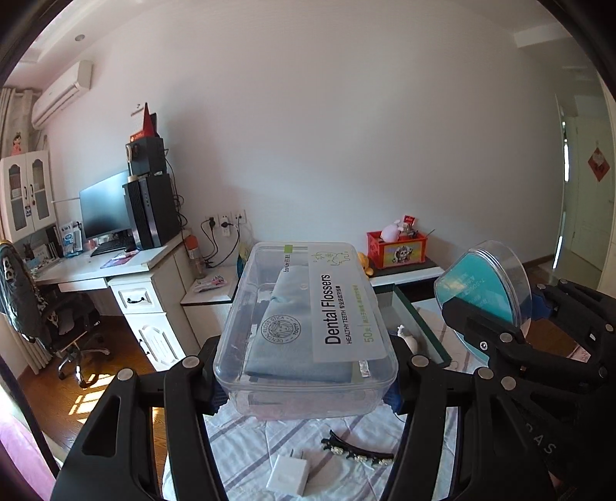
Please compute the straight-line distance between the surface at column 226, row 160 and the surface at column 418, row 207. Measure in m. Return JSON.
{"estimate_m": 1.246}
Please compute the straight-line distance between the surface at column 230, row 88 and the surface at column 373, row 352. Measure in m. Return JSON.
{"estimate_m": 1.507}
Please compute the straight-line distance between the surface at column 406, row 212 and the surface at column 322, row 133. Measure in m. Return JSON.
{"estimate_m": 0.733}
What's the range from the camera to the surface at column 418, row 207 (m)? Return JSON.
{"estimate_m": 1.424}
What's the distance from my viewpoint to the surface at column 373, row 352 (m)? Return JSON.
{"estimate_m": 0.064}
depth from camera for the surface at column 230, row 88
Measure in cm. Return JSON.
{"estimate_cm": 109.8}
